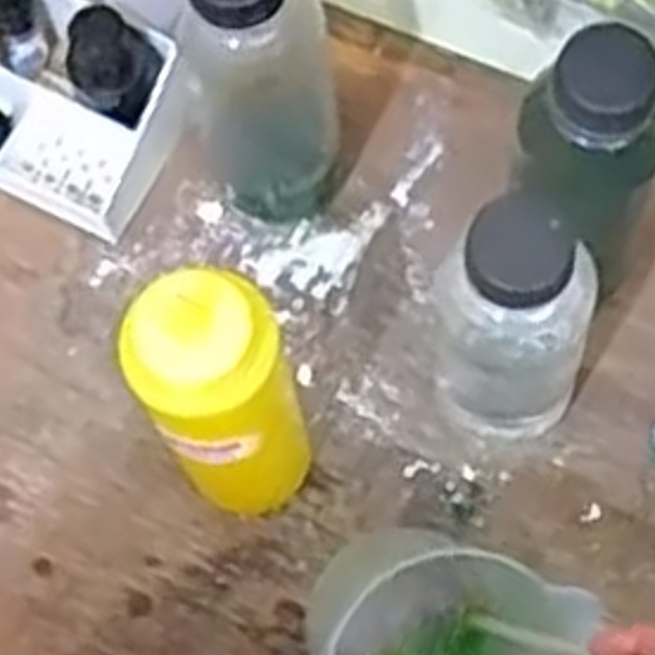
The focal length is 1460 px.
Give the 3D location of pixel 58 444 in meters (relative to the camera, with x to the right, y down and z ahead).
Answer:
(-0.130, 0.057, 0.710)

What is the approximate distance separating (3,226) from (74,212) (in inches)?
1.41

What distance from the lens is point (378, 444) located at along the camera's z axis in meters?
0.699

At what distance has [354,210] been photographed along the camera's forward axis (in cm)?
74.0

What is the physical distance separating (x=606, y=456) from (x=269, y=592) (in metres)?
0.171

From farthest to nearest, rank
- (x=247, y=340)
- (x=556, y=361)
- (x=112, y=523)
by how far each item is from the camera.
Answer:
(x=112, y=523), (x=556, y=361), (x=247, y=340)

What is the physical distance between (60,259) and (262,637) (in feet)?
0.705

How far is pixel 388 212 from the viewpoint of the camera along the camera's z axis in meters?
0.737

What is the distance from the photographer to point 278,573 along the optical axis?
0.684 metres

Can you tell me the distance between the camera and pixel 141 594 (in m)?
0.686

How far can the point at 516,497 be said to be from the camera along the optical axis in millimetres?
686

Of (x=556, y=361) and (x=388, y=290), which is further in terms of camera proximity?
(x=388, y=290)

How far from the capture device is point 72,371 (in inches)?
28.44

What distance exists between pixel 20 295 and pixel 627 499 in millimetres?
314

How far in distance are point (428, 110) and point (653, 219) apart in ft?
0.419

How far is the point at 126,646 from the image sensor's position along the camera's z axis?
678 mm

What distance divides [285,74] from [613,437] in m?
0.228

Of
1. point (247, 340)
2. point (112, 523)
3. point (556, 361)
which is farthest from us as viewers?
point (112, 523)

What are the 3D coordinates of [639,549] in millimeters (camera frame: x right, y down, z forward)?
(145, 103, 673)

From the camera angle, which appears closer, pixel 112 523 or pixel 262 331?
pixel 262 331

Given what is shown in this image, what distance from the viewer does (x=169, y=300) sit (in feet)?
1.735

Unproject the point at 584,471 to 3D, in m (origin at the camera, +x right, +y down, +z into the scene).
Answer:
(0.122, 0.068, 0.686)

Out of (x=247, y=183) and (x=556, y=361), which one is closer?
(x=556, y=361)
